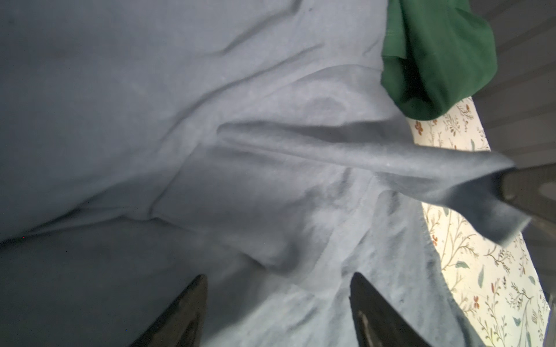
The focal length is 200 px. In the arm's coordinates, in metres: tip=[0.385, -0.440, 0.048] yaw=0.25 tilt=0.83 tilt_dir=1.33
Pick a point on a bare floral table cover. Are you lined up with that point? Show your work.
Bare floral table cover: at (491, 277)
Going straight down, the gripper lands at: (256, 275)
Gap right in the image: about 0.344 m
Gap up in the image: about -0.037 m
Image right, in the arm's axes = (cos(yaw), sin(yaw)) = (cos(0.25), sin(0.25)) = (0.969, 0.247)
Image up, in the arm's axes = (-sin(yaw), cos(yaw)) = (-0.247, 0.969)
Move = gap right * image right + gap up * image up = 0.344 * (0.969, 0.247) + (-0.037) * (-0.247, 0.969) = (0.342, 0.049) m
New position = tip + move = (0.385, -0.440) + (0.342, 0.049) = (0.727, -0.391) m
Distance to move = sqrt(0.342^2 + 0.049^2) = 0.345 m
Lined up (within 0.02 m)? 0.345 >= 0.02, so no
